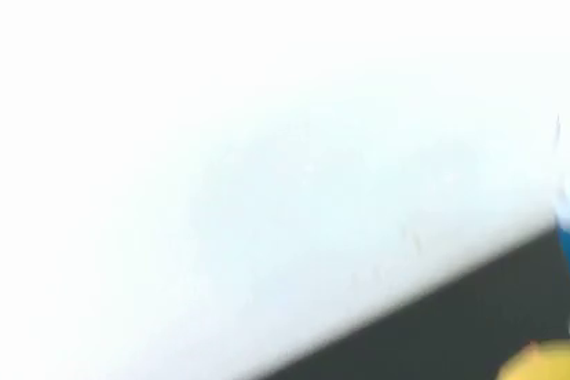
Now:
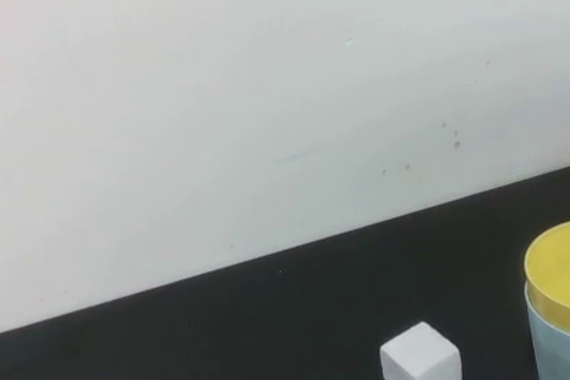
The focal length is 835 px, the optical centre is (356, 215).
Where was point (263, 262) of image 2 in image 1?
[255, 377]
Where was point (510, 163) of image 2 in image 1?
[466, 242]
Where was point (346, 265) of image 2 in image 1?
[332, 370]
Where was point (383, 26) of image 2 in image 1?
[333, 158]
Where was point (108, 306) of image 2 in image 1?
out of view
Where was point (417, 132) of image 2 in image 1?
[379, 237]
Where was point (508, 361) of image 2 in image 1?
out of view
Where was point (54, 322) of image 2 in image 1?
out of view
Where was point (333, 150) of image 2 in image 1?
[304, 269]
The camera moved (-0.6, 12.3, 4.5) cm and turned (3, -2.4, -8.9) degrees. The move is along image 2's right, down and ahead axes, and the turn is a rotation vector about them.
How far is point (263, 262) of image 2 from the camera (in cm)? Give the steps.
Same point in image 1: (255, 377)
Lens distortion: small
With the camera's turn undone = (255, 377) rotated by (-3, 2.4, 8.9) degrees = (262, 407)
Shift in y = 407 - 262 = 145 px
Pixels from centre = 407 - 215 = 192 px
Depth = (focal length * move down - pixels from centre * move ahead) / shift = (835 * 12.3 - 192 * 4.5) / 145 = (10270.5 - 864) / 145 = 9406.5 / 145 = 64.9 cm
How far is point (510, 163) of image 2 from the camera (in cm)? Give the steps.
Same point in image 1: (466, 242)
Lens distortion: small
With the camera's turn undone = (466, 242) rotated by (-3, 2.4, 8.9) degrees = (493, 306)
Shift in y = 306 - 163 = 143 px
Pixels from centre = 306 - 215 = 91 px
Depth = (focal length * move down - pixels from centre * move ahead) / shift = (835 * 12.3 - 91 * 4.5) / 143 = (10270.5 - 409.5) / 143 = 9861 / 143 = 69.0 cm
